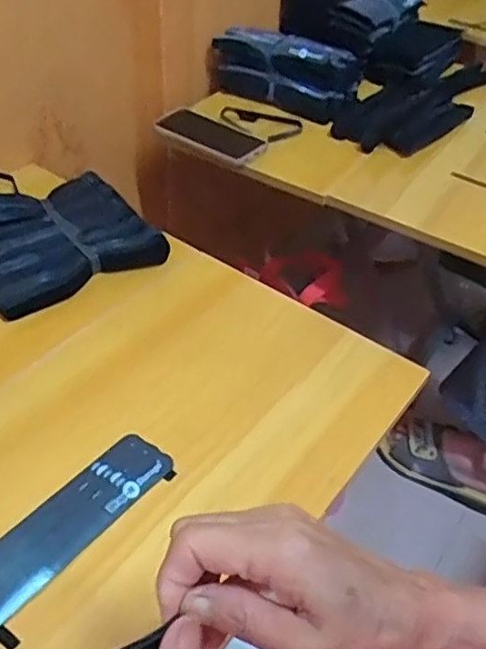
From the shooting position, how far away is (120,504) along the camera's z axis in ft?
1.595

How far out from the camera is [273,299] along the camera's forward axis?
2.240ft

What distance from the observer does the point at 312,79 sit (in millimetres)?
994

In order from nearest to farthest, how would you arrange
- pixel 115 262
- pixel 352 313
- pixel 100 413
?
pixel 100 413, pixel 115 262, pixel 352 313

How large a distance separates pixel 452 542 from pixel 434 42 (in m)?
0.937

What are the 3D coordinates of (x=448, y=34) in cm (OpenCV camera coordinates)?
(41.4, -58.3, 126.5)

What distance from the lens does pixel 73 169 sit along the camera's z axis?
0.928 meters

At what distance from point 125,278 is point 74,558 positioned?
31.9 cm

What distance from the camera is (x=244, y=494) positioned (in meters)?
0.518

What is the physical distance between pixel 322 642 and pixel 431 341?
3.881ft

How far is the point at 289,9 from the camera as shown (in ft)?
3.775

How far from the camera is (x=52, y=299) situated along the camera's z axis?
659mm

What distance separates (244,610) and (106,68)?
830mm

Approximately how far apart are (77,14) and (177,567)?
0.787 m

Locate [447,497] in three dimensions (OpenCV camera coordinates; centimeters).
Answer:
(35.7, 30.2, 107.3)

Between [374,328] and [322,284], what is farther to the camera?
[374,328]

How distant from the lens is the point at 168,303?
67.8cm

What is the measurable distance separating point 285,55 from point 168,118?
0.216 metres

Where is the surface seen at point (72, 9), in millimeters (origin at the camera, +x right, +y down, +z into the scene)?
(-219, -404, 820)

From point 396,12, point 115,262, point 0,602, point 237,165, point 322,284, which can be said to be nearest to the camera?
point 0,602

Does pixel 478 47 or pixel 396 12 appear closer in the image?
pixel 396 12

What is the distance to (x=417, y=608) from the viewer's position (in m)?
0.257

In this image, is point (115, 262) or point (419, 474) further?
point (419, 474)
